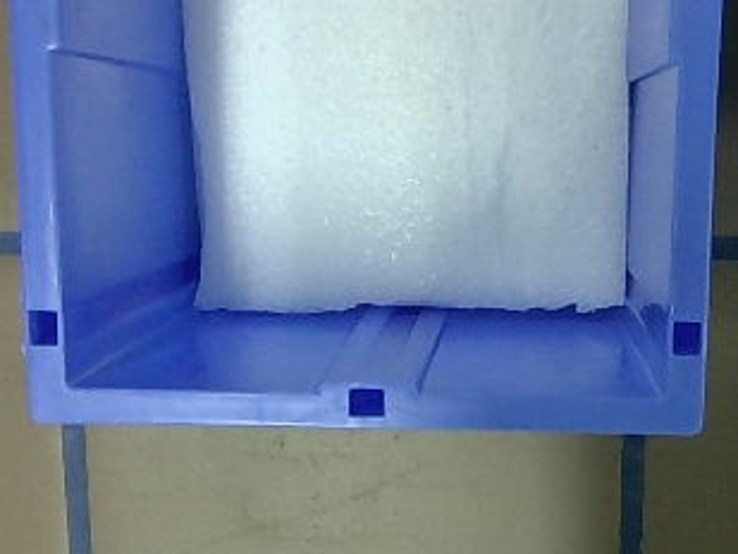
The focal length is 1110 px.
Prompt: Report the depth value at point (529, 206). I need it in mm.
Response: Depth: 422 mm.

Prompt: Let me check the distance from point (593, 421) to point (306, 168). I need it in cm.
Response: roughly 16.2 cm

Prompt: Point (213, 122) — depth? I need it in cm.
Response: Point (213, 122) sits about 43.2 cm away.

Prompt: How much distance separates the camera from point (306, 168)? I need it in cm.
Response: About 43.0 cm from the camera.

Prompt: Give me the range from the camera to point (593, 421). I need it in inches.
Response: About 12.8 in from the camera.

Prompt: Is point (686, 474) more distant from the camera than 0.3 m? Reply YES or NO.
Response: YES

